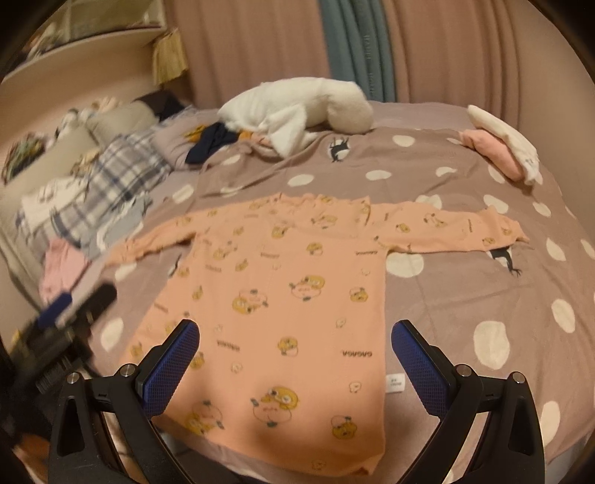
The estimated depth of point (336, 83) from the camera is 51.7 centimeters.
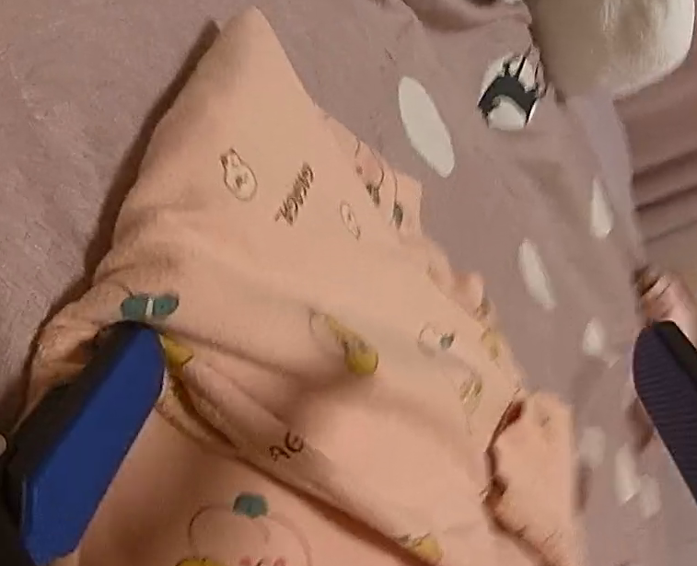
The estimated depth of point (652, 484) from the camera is 75.2 centimeters.
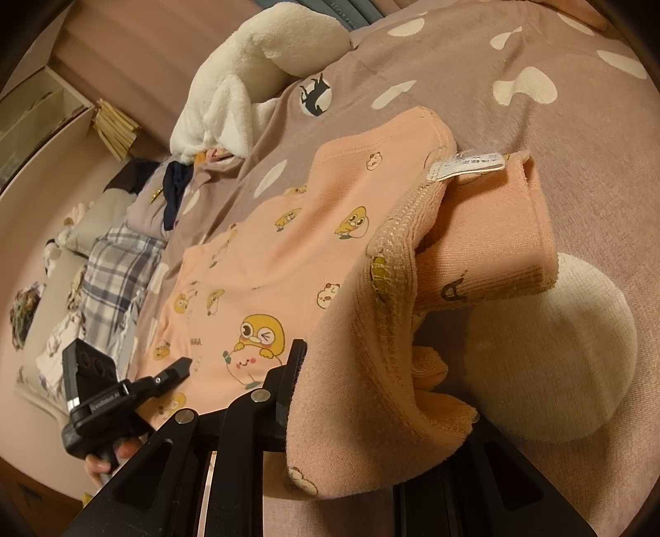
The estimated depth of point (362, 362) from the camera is 5.4 centimeters.
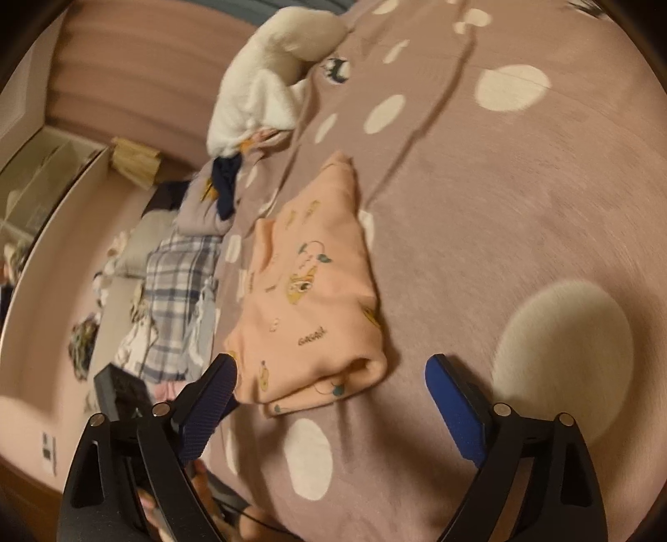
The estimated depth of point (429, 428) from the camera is 10.3 centimeters.
